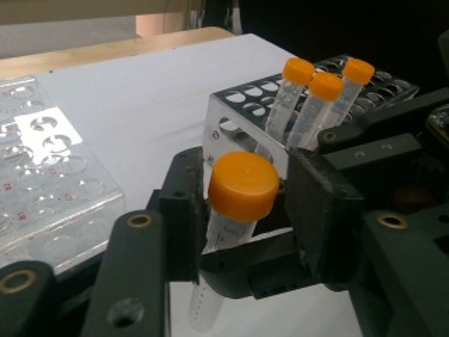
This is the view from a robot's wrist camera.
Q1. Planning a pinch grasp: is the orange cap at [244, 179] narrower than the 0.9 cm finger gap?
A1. no

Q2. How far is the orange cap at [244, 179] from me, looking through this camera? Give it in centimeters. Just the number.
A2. 9.7

